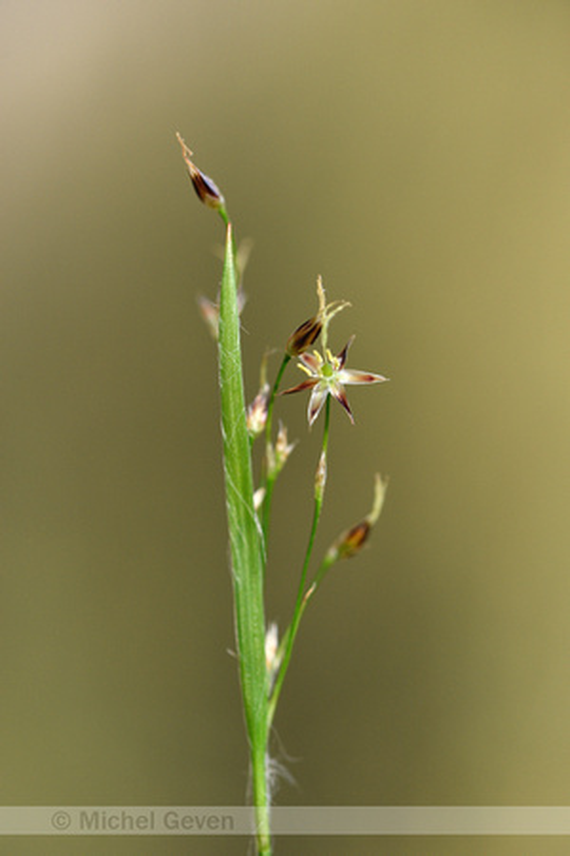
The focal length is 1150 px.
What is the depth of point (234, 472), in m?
0.078
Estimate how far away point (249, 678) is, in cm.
7.8
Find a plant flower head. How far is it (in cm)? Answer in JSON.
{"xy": [329, 379], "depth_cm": 8.3}
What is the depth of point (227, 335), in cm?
7.8
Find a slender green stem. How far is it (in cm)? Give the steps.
Location: (303, 579)
Endpoints: (268, 723), (329, 396)
Span in the image = sqrt((329 - 268)^2 + (723 - 396)^2) = 333 px
True span: about 2.4 cm
Distance = focal length * true span / span in the image = 1150 * 2.4 / 333 = 8.3 cm
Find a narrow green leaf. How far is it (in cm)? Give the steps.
Location: (242, 544)
Endpoints: (230, 231), (265, 847)
Span in the image = sqrt((265 - 230)^2 + (847 - 231)^2) = 617 px
True span: about 4.2 cm
Distance = focal length * true span / span in the image = 1150 * 4.2 / 617 = 7.8 cm
